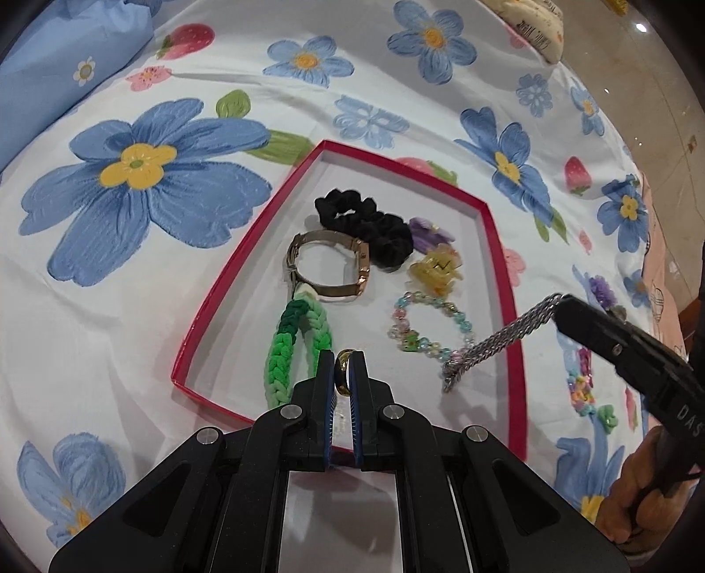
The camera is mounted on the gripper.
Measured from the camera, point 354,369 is 103 millimeters away.
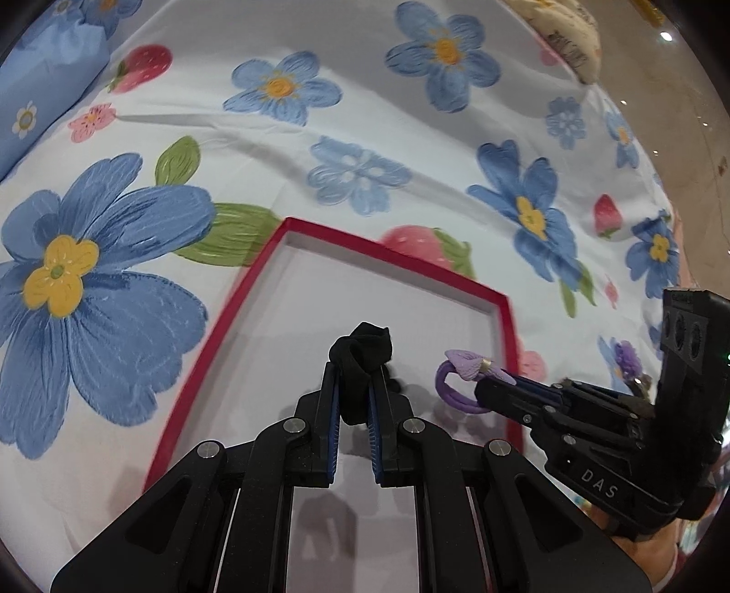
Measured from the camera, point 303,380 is 170 millimeters away.
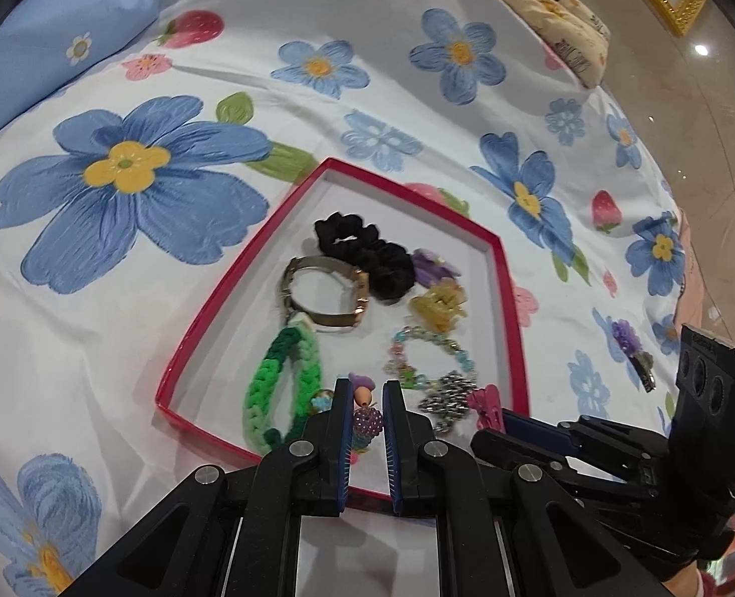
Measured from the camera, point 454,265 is 305 millimeters away.
